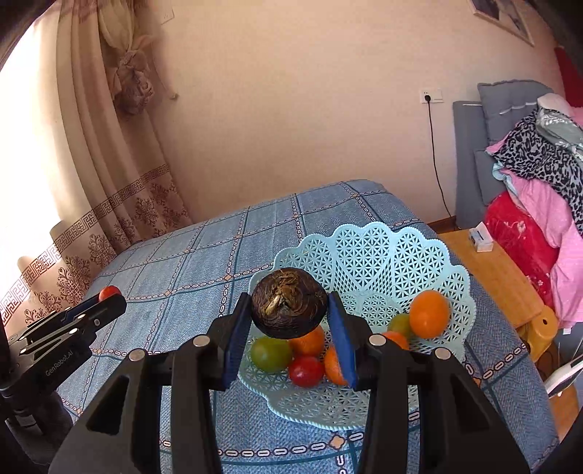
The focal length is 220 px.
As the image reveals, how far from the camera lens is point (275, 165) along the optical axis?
112.8 cm

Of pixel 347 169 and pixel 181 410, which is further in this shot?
pixel 347 169

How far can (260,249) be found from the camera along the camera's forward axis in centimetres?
38.5

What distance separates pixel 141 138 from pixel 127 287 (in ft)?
2.975

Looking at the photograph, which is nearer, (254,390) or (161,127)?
(254,390)

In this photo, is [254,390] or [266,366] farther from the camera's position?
[266,366]

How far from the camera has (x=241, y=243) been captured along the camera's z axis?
429 mm

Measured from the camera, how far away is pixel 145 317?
1.038 ft

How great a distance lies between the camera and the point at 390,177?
3.819 feet

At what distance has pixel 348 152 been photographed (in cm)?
109.8

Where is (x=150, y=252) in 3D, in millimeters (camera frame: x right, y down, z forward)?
(-366, 31, 512)

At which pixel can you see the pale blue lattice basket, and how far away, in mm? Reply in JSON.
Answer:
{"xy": [368, 252], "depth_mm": 255}

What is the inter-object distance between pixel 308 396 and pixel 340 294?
13.1cm

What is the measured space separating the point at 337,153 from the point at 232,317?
1.152 metres

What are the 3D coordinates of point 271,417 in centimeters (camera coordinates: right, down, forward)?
(-1.6, 15.7, 15.5)

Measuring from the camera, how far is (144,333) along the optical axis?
0.931 ft

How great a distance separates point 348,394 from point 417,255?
0.506ft

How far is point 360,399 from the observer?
0.436 feet
